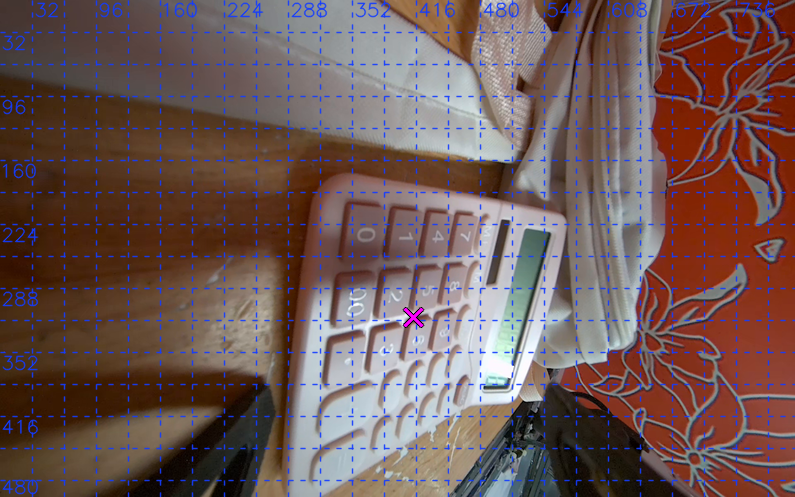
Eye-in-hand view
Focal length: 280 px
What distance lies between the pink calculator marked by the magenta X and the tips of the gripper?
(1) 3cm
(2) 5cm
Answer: 1
